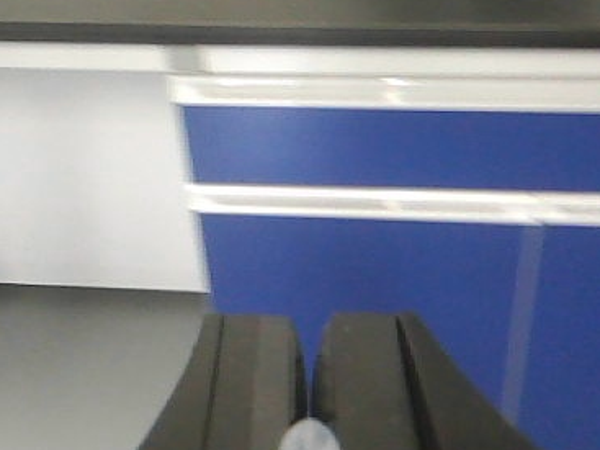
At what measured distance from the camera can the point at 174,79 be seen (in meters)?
0.820

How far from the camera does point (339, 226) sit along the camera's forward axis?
919 millimetres

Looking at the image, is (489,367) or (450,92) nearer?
(450,92)

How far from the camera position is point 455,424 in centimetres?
9.1

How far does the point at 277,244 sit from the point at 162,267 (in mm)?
555

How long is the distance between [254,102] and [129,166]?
1.787 feet

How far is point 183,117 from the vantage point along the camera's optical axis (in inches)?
33.42

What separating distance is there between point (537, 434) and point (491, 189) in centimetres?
40.8

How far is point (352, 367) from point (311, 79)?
0.717 meters

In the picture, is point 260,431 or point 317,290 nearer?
point 260,431

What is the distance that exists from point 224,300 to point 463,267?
0.295 m

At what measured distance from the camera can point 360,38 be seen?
2.492 feet

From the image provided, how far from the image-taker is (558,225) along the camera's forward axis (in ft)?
2.896

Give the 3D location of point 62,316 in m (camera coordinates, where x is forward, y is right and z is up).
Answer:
(1.481, -0.426, -0.164)

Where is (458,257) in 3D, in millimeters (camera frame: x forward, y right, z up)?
(929, 182, -37)

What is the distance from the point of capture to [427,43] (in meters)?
0.758

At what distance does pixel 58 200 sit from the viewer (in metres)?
1.389

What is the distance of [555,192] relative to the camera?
86.0 cm

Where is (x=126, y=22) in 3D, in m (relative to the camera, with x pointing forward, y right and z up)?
(0.777, -0.169, 0.198)

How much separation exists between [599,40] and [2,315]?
116.0 centimetres

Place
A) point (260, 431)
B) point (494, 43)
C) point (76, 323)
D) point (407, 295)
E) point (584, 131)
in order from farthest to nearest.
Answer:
point (76, 323), point (407, 295), point (584, 131), point (494, 43), point (260, 431)

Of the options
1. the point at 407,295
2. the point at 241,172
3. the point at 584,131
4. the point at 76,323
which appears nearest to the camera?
the point at 584,131

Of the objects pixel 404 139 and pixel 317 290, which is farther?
pixel 317 290
